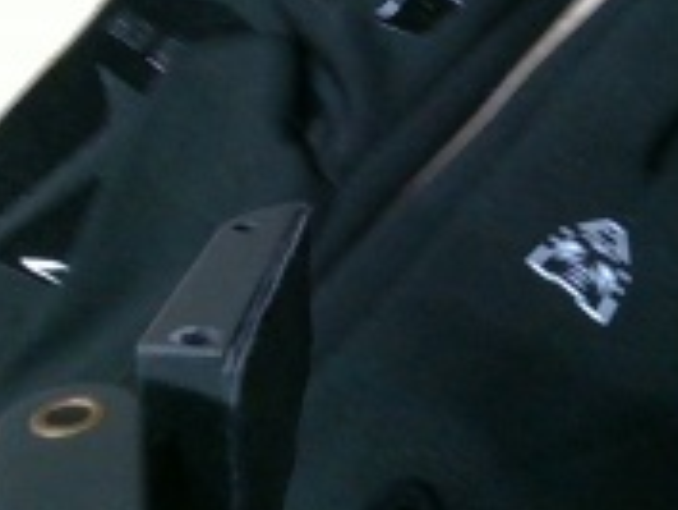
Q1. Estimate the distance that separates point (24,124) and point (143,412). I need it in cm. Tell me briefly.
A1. approx 14.3 cm

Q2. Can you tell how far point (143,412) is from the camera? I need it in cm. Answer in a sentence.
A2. Its depth is about 7.1 cm.

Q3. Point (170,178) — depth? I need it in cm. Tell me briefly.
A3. Estimated at 16.1 cm.

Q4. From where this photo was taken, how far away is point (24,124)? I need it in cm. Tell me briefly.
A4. About 19.6 cm.

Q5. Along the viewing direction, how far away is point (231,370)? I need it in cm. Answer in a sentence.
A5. It's roughly 7.0 cm from the lens.

